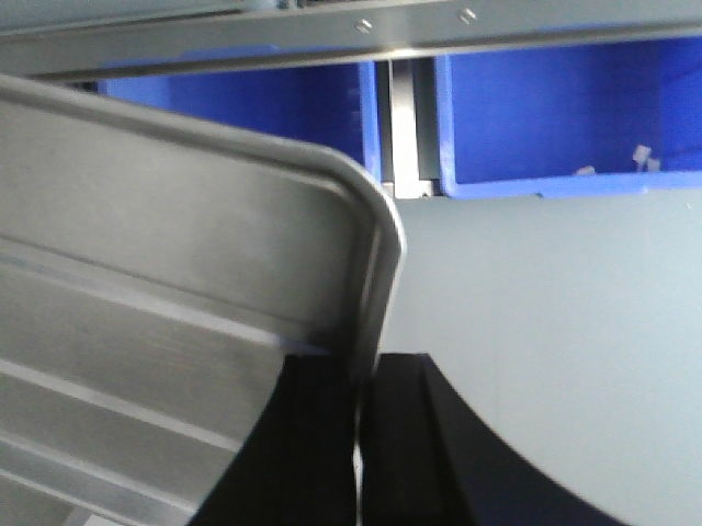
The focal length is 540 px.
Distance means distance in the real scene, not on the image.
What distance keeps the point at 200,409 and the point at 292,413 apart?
7.3cm

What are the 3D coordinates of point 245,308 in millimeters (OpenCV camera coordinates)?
(-27, 16, 140)

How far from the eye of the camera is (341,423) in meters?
0.092

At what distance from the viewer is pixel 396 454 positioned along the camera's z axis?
87 millimetres

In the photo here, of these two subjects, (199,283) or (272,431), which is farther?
(199,283)

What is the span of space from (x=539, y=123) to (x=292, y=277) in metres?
0.778

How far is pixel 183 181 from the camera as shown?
12.8 cm

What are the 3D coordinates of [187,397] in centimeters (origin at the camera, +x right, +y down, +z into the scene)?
(-4.7, 4.4, 15.6)

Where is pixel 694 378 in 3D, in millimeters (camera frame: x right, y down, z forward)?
(597, 231, 937)

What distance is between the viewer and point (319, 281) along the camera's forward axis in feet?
0.428

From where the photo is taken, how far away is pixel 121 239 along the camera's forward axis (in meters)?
0.139

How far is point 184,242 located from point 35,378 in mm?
74

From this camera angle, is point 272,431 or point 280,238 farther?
point 280,238

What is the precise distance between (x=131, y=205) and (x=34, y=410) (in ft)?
0.281

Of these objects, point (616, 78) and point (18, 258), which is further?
point (616, 78)

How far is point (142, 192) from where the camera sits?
0.432 feet

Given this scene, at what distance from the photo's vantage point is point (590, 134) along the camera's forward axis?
0.820 metres

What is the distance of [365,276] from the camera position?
0.121 metres

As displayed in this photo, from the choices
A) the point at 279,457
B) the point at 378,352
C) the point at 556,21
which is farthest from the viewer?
the point at 556,21

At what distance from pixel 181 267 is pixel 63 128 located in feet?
0.140

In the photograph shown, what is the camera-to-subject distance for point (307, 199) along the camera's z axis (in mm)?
119

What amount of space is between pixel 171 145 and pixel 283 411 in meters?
0.066

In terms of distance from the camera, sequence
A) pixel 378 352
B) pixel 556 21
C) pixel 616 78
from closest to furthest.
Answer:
pixel 378 352 < pixel 556 21 < pixel 616 78
